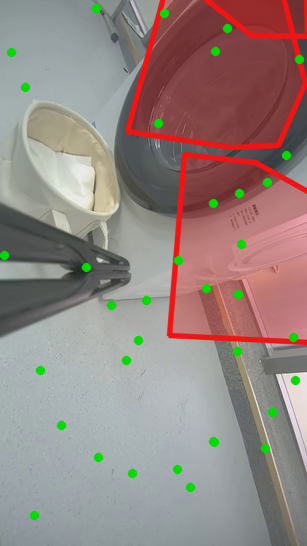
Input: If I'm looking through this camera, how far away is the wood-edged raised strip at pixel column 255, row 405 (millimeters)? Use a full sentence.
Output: From the lens, the wood-edged raised strip at pixel column 255, row 405 is about 941 mm away.
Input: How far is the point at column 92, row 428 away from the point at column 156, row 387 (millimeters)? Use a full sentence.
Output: The vector from the point at column 92, row 428 to the point at column 156, row 387 has a length of 254 mm.
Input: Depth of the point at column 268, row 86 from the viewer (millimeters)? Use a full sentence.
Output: The estimated depth of the point at column 268, row 86 from the camera is 378 mm.
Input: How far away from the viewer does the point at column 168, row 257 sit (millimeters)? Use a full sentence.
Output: In this image, the depth of the point at column 168, row 257 is roughly 468 mm.
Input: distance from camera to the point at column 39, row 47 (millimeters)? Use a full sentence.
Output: The point at column 39, row 47 appears at a camera distance of 850 mm.
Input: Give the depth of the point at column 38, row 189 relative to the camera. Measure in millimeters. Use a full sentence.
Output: In this image, the depth of the point at column 38, row 189 is roughly 395 mm.
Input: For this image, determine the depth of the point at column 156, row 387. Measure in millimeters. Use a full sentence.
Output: In camera coordinates, the point at column 156, row 387 has a depth of 690 mm.
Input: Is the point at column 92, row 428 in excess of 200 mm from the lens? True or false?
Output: true
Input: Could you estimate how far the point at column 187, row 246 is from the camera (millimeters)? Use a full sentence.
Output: The point at column 187, row 246 appears at a camera distance of 439 mm.
